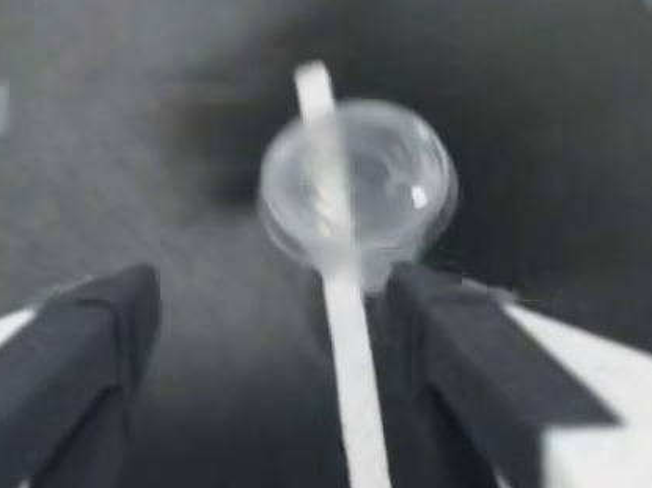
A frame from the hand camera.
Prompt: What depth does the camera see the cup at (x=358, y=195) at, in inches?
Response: Approx. 9.7 in.

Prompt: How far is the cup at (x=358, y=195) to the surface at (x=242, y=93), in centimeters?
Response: Approx. 7.9 cm.

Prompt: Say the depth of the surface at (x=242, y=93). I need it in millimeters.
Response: Approx. 308 mm.

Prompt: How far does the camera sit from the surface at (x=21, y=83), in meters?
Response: Approx. 0.324 m.

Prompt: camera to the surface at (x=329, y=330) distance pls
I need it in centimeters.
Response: Approx. 25.7 cm.

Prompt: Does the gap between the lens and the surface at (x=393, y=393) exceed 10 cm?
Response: Yes.

